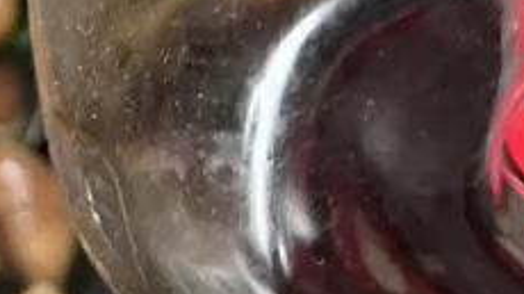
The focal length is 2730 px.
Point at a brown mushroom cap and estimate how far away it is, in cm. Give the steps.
Position in the image: (28, 210)
Opposite edges: (1, 140), (55, 281)
Size in the image = sqrt((55 - 1)^2 + (281 - 140)^2) = 151 px
Physical size ≈ 3.1 cm
Distance = focal length * physical size / size in the image = 2730 * 3.1 / 151 = 56.0 cm
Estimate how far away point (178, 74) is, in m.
0.466
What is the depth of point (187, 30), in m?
0.465
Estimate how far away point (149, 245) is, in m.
0.483
